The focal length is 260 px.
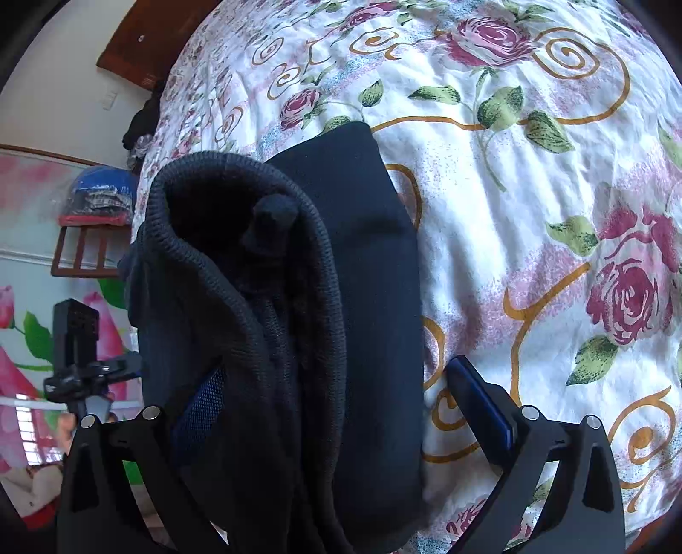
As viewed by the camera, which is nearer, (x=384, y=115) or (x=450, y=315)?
(x=450, y=315)

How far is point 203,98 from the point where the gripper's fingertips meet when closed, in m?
0.489

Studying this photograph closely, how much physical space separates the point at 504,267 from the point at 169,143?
63.7 centimetres

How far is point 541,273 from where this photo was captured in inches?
2.98

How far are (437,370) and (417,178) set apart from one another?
8.1 cm

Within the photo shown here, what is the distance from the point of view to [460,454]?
83mm

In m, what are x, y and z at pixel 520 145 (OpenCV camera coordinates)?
(0.076, -0.059, 0.081)

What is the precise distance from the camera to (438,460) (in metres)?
0.087

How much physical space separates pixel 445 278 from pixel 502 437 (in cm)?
6.2

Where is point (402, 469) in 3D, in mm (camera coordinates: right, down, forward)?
(26, 79, 90)

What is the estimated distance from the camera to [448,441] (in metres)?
0.087

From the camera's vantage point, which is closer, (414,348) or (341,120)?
(414,348)

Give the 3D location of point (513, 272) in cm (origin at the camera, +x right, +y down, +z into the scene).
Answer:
(6.3, -0.5, 8.2)

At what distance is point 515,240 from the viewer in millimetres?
82

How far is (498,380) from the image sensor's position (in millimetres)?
81

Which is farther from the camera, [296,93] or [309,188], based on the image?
[296,93]

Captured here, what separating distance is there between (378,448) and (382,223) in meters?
0.094

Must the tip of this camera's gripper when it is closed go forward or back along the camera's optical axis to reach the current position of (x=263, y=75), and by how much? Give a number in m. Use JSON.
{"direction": "forward", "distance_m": 0.084}

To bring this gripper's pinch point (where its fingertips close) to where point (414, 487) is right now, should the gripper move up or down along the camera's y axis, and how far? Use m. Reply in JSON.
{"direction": "down", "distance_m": 0.053}

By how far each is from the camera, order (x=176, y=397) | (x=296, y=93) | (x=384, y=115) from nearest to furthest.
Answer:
(x=176, y=397) < (x=384, y=115) < (x=296, y=93)

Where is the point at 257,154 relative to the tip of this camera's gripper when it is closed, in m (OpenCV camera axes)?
(-0.067, -0.138, 0.052)

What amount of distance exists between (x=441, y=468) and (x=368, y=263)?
0.308 feet

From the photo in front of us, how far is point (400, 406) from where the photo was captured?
9.5cm

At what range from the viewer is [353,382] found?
101 millimetres

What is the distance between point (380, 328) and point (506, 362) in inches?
2.02

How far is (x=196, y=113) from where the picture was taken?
0.332m

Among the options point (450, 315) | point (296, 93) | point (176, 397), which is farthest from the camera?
point (296, 93)
